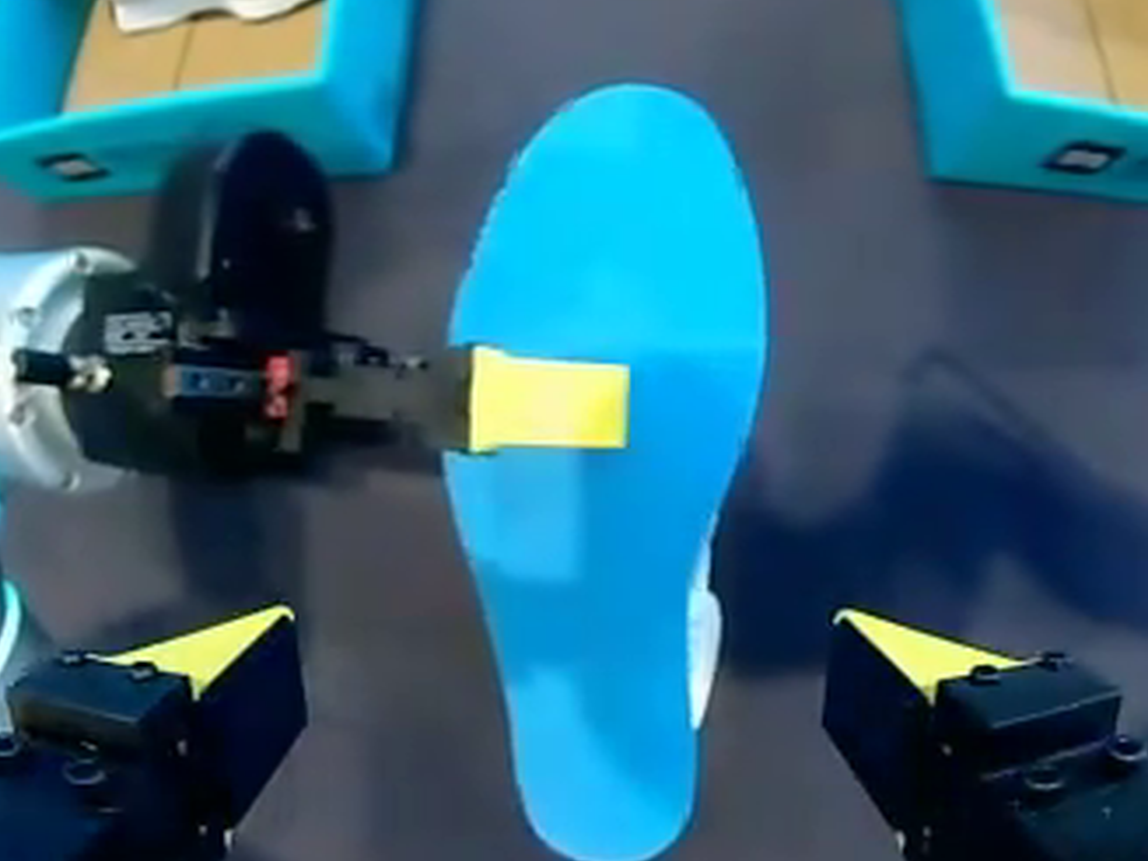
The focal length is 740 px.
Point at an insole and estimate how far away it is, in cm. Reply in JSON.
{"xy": [614, 250], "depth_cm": 20.4}
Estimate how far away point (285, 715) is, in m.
0.097
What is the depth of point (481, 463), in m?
0.203
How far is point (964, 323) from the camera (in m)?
0.487
